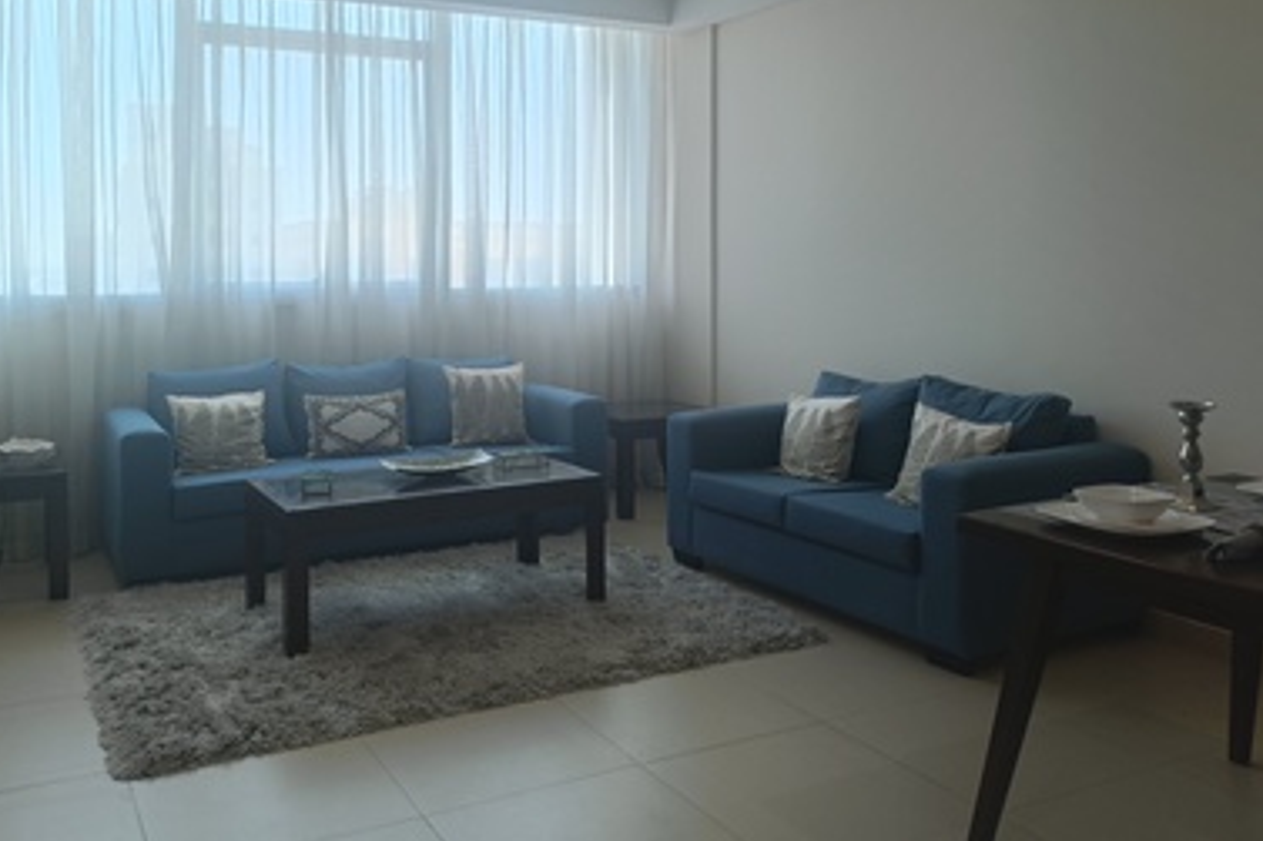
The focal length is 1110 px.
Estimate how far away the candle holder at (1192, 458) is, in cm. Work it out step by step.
Endpoints: (1204, 400), (1192, 504)
True size ≈ 24.4 cm
Size in pixels = √((1204 - 1192)² + (504 - 400)²) = 105 px
Distance = focal length × true size / size in pixels = 1110 × 24.4 / 105 = 257.9 cm
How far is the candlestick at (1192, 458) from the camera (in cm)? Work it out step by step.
Endpoints: (1204, 400), (1192, 504)
True size ≈ 24.4 cm
Size in pixels = √((1204 - 1192)² + (504 - 400)²) = 105 px
Distance = focal length × true size / size in pixels = 1110 × 24.4 / 105 = 257.9 cm
